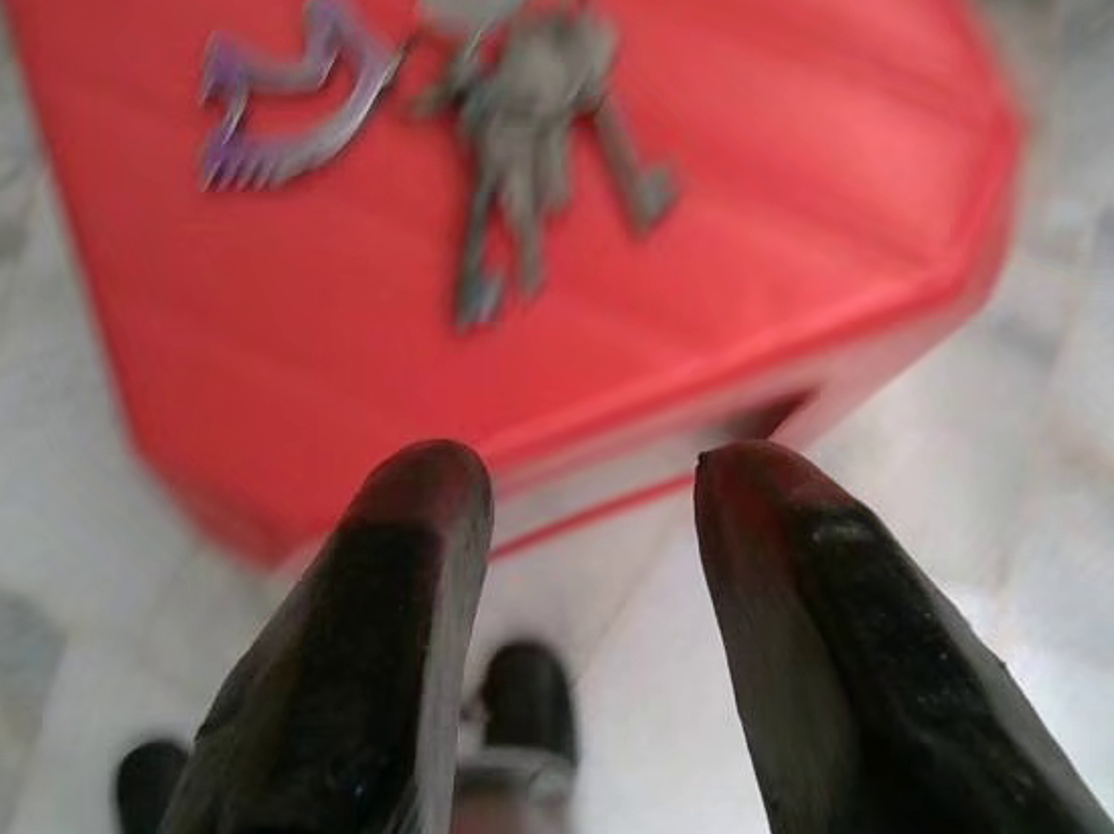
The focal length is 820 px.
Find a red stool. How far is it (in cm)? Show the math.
Pixel: (815, 84)
Edge pixels: (77, 245), (1003, 245)
Span in pixels = 1003 − 77 = 926 px
Physical span ≈ 25.3 cm
Distance = focal length × physical span ÷ span in pixels = 820 × 25.3 ÷ 926 = 22.4 cm
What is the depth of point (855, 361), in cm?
22.6
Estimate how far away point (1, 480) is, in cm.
65.0
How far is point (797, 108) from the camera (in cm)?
22.3
